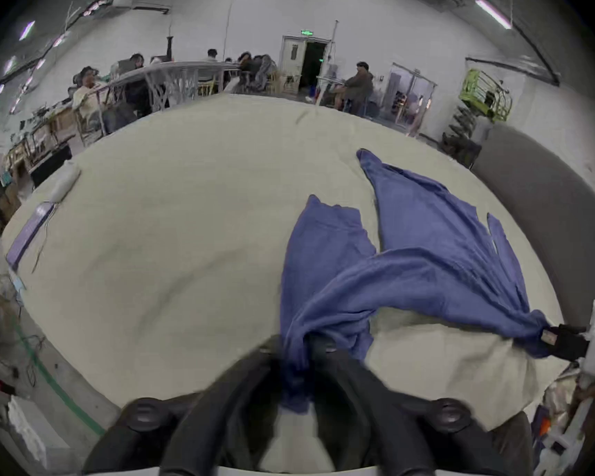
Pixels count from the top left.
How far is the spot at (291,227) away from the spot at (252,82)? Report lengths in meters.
4.817 metres
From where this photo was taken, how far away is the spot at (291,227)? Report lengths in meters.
0.246 metres
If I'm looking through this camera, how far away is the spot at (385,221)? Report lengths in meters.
0.290 metres
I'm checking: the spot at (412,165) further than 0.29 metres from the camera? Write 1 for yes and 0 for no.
1
